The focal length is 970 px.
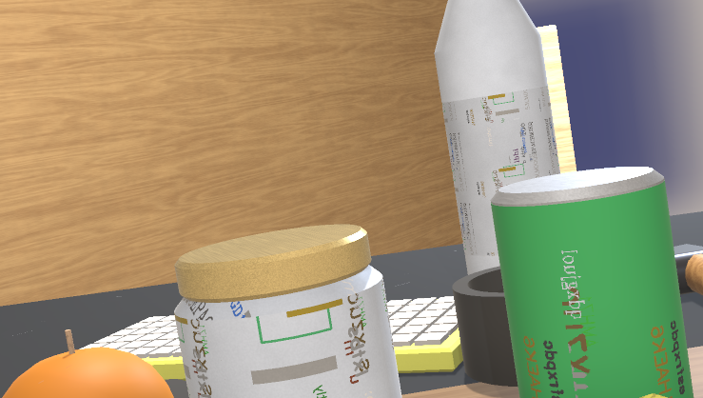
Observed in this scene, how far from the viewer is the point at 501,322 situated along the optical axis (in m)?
0.503

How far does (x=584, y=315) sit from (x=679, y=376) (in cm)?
5.1

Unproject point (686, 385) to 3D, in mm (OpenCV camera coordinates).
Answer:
(141, 78, 410)

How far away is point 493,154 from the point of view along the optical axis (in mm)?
664

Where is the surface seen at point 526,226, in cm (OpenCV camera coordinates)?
(7.2, 1.1, 40.1)

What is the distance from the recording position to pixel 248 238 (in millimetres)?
406

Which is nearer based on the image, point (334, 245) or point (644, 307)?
point (334, 245)

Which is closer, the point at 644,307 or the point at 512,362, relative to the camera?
the point at 644,307

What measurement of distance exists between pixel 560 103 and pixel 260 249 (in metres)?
1.997

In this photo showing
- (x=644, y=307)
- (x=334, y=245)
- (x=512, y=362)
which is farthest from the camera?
(x=512, y=362)

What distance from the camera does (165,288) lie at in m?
1.016

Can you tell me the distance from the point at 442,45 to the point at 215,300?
374 mm

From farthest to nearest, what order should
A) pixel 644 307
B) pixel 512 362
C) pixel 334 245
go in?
pixel 512 362, pixel 644 307, pixel 334 245

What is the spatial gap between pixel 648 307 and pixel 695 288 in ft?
0.794

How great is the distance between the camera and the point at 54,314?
96.6cm

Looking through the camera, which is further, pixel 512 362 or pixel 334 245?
pixel 512 362

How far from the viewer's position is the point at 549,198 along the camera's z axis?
1.291 feet

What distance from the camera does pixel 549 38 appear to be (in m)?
2.261

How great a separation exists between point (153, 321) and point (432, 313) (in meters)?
0.244

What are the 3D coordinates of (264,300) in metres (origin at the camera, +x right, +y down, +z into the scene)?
(-0.031, 0.036, 0.346)

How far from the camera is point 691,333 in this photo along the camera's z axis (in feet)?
1.820

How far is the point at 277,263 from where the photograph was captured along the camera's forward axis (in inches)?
13.53

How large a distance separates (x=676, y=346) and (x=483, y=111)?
0.943 ft
